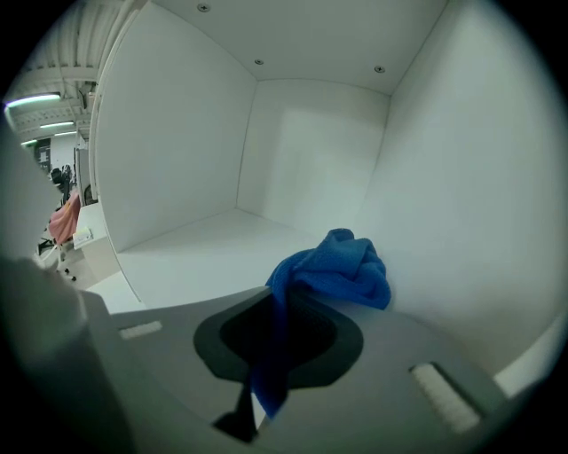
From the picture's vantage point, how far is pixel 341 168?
0.209m

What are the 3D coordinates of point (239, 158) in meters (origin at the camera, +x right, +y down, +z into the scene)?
(-0.092, -0.140, 0.259)

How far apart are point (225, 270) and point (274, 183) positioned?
0.611 feet

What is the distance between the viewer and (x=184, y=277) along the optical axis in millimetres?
115

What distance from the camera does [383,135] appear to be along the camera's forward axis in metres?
0.161

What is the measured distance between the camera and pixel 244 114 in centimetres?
21.6

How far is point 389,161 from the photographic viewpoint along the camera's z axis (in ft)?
0.425

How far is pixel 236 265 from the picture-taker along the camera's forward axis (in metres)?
0.154

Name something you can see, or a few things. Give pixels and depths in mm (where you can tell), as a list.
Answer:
- blue cloth [333,270]
- white shelf board [209,247]: 166 mm

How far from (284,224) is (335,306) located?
0.216 metres

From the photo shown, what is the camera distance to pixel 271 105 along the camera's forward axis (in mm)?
208

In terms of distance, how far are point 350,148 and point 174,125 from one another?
259 mm

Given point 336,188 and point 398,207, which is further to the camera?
point 336,188

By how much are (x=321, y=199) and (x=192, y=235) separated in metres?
0.224

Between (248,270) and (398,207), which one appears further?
(248,270)

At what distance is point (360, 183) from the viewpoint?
204 mm

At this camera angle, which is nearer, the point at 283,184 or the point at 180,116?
the point at 180,116

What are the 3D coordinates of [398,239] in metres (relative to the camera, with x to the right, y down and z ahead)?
(0.087, 0.012, 0.082)
